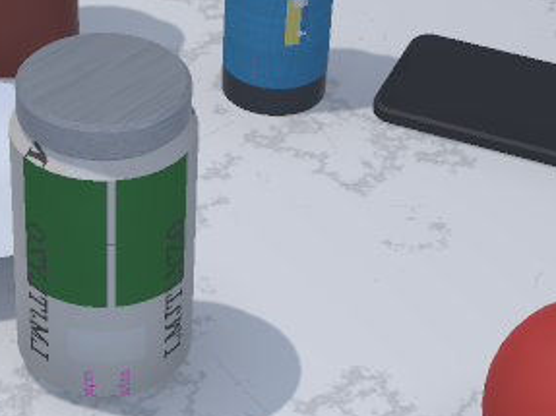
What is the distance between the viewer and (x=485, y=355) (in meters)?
0.72

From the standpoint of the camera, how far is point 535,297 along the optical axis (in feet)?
2.45

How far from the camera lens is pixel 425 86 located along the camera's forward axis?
2.788 ft

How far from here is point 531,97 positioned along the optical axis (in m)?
0.85

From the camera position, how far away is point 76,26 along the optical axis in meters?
0.84

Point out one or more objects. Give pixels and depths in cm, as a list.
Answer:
- phone [555, 115]: 83.6 cm
- jar [103, 211]: 62.5 cm
